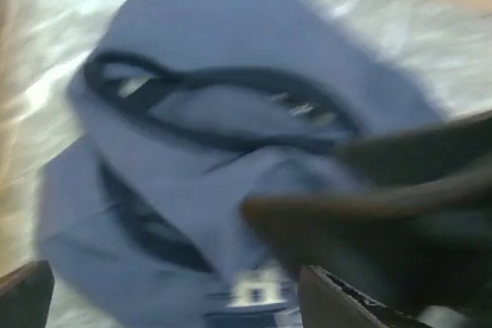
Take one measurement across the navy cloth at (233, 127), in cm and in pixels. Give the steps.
True span ≈ 25.2 cm
Endpoints: (104, 308), (316, 13)
Span in pixels = sqrt((316 - 104)^2 + (308 - 13)^2) = 363 px
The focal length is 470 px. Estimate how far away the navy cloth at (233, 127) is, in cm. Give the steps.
Depth = focal length * true span / span in pixels = 470 * 25.2 / 363 = 32.6 cm
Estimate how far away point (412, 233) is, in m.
0.133
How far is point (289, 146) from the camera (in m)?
0.305
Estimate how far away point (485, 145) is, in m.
0.181
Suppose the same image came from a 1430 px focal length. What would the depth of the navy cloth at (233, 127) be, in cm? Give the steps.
Depth = focal length * true span / span in pixels = 1430 * 25.2 / 363 = 99.3 cm
